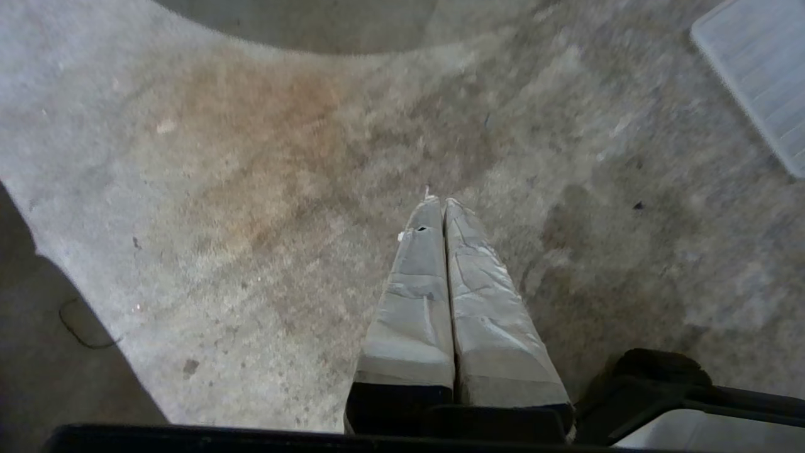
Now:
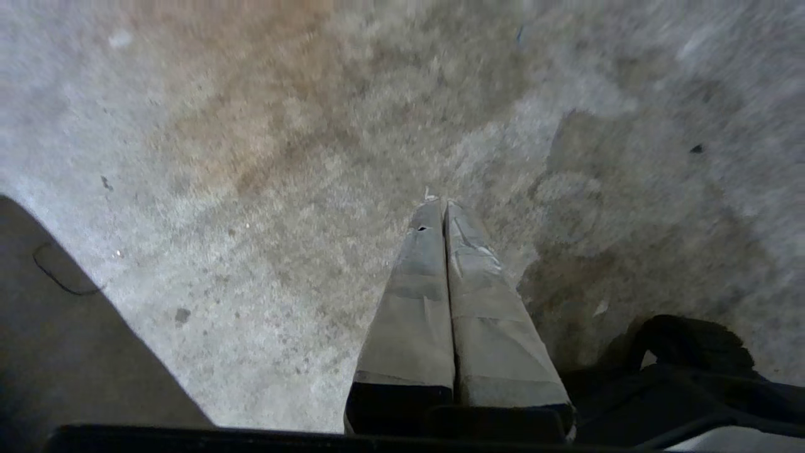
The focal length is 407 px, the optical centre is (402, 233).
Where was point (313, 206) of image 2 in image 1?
[318, 261]
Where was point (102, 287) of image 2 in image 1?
[117, 340]
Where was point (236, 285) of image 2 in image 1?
[244, 336]
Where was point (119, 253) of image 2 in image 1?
[139, 307]
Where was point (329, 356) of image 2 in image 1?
[328, 404]
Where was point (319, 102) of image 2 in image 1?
[326, 173]
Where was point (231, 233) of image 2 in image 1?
[244, 285]
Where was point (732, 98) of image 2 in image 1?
[659, 166]
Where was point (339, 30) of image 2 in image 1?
[344, 118]
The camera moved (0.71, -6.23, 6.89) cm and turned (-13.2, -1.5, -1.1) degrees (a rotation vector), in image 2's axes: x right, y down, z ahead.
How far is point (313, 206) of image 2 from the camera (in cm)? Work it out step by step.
Match in image 1: (318, 261)
Lens distortion: small
Without the rotation = (318, 261) rotated by (13.2, 1.5, 1.1) degrees = (329, 165)
Parallax in y = 165 - 206 = -41 px
Pixels from centre = 165 - 233 = -68 px
Depth = (focal length · move down - pixels from centre · move ahead) / parallax = (407 · (-6.23) - (-68) · 6.89) / (-41) = (-2535.61 - (-468.52)) / (-41) = -2067.09 / (-41) = 50.4 cm
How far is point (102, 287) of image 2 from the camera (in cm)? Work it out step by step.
Match in image 1: (117, 340)
Lens distortion: small
Without the rotation = (117, 340) rotated by (13.2, 1.5, 1.1) degrees = (140, 238)
Parallax in y = 238 - 287 = -49 px
Pixels from centre = 238 - 233 = 5 px
Depth = (focal length · move down - pixels from centre · move ahead) / parallax = (407 · (-6.23) - 5 · 6.89) / (-49) = (-2535.61 - 34.45) / (-49) = -2570.06 / (-49) = 52.5 cm
